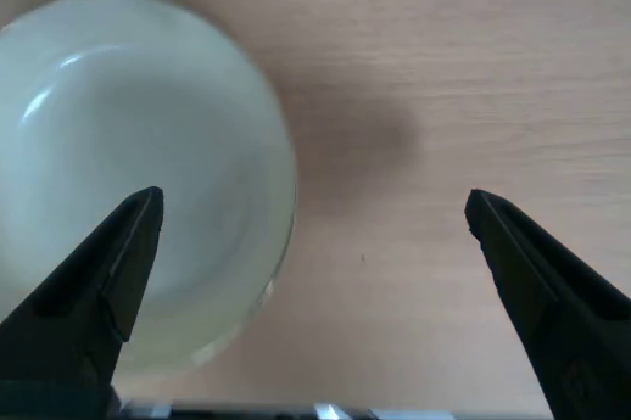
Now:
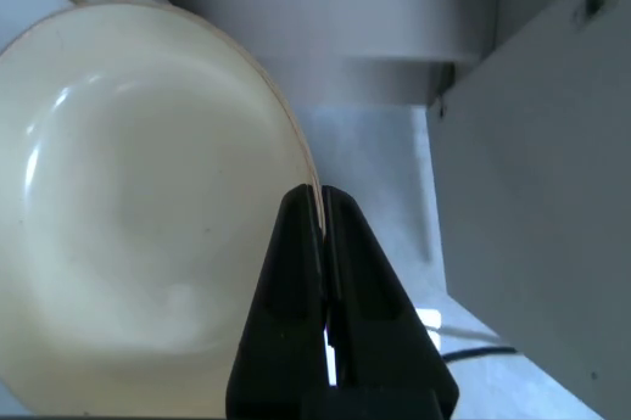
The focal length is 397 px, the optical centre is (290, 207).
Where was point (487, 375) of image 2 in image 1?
out of view
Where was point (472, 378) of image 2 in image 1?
out of view
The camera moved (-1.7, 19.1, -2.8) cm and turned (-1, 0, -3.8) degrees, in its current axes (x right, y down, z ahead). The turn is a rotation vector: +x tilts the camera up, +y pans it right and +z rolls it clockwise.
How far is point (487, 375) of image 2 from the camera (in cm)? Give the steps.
In image 1: out of view, so can't triangulate
Estimated depth ≈ 87.7 cm
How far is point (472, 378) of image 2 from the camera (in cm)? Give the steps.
In image 1: out of view, so can't triangulate
Estimated depth ≈ 88.2 cm
